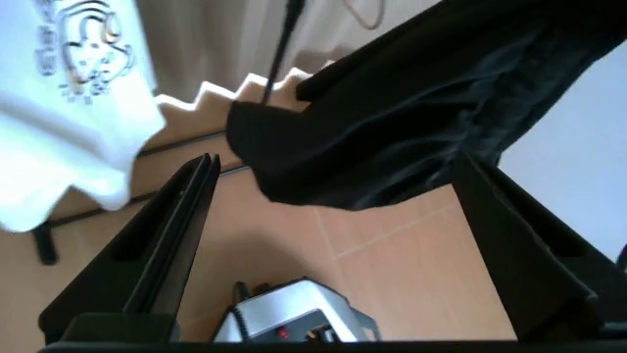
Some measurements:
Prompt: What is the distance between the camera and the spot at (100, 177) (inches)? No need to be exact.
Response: 21

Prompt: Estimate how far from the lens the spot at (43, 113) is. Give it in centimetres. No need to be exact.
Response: 44

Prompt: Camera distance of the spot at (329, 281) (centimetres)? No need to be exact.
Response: 130

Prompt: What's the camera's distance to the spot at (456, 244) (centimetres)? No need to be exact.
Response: 153

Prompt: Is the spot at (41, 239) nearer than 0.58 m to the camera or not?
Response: No.

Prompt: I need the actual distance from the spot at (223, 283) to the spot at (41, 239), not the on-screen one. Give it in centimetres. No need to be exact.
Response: 60

